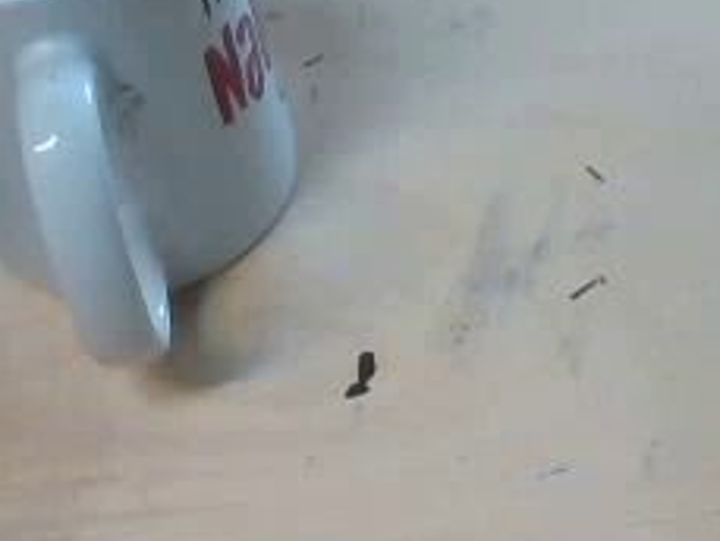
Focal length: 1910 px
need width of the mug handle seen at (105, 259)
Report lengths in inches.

0.8 in.

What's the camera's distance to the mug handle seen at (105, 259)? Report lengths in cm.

38.8 cm.

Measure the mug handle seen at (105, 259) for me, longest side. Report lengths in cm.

7.0 cm.

